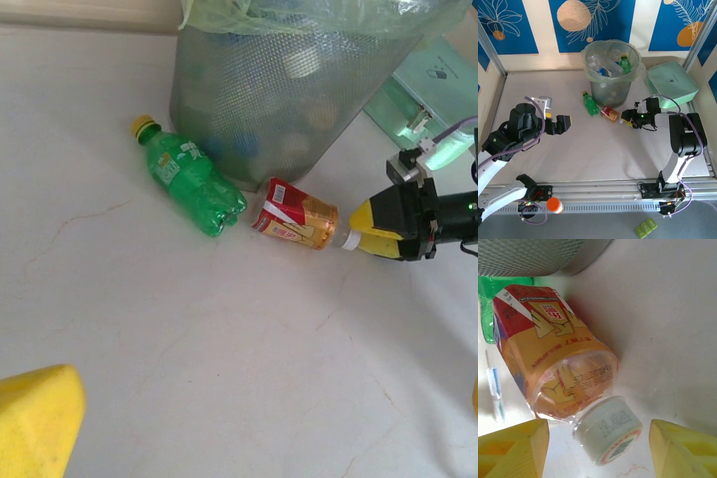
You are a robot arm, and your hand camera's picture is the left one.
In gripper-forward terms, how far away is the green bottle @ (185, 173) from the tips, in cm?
Looks like 33 cm.
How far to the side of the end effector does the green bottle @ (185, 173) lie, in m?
I'd say 0.09 m to the left.
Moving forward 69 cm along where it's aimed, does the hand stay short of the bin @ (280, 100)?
Nope.
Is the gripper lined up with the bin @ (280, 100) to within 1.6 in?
Yep.
